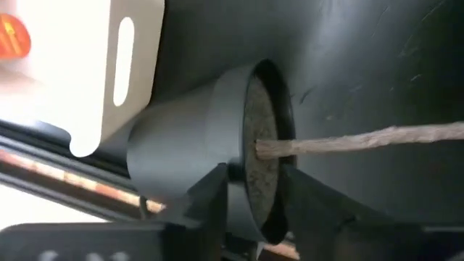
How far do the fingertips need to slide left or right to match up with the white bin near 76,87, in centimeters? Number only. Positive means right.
-16.7
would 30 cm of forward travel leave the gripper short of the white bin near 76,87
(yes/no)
No.
